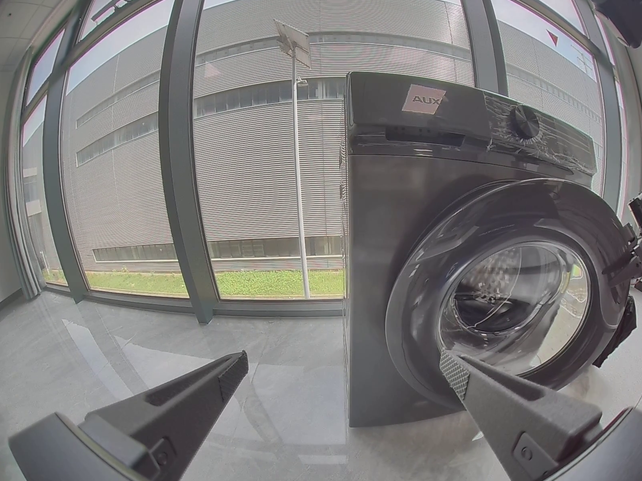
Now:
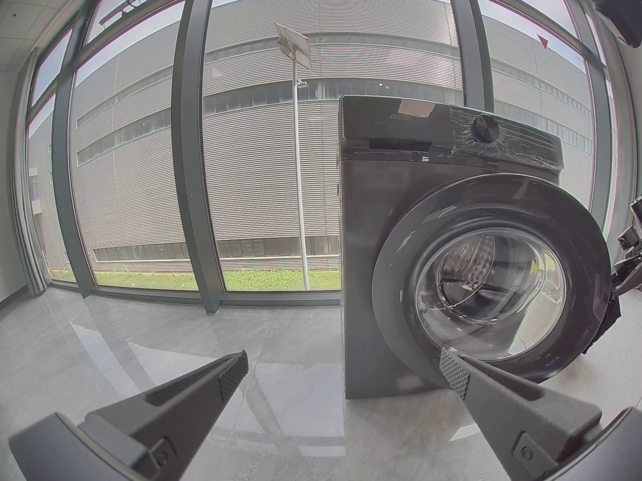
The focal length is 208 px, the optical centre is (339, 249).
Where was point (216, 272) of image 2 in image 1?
[208, 278]
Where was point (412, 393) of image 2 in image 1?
[422, 417]
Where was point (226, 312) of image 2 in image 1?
[219, 323]
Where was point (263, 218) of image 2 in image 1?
[258, 222]
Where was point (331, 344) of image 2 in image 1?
[332, 361]
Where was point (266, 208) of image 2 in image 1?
[261, 212]
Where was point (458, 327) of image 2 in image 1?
[477, 350]
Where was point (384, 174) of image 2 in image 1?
[402, 172]
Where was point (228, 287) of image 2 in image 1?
[223, 294]
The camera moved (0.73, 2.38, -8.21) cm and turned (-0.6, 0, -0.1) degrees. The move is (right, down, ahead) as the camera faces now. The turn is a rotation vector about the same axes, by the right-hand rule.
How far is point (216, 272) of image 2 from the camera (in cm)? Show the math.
In image 1: (208, 278)
Lens distortion: too large to triangulate
Estimated depth ≈ 109.0 cm
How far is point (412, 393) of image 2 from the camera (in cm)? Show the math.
In image 1: (422, 417)
Lens distortion: too large to triangulate
Estimated depth ≈ 58.4 cm
